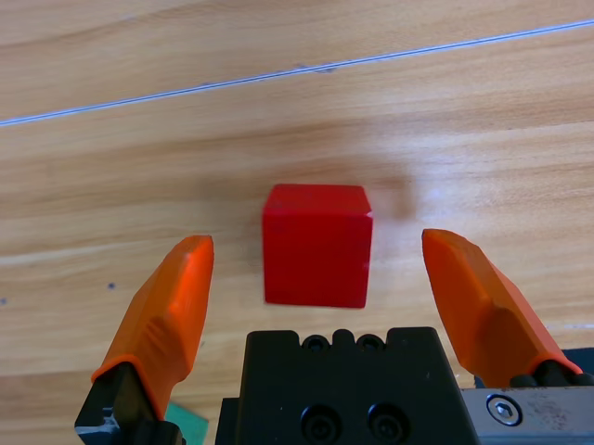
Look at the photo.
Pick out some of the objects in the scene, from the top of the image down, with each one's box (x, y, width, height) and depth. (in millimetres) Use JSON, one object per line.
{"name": "dark blue object", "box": [474, 348, 120, 40], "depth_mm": 190}
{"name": "green block", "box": [165, 403, 43, 42], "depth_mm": 222}

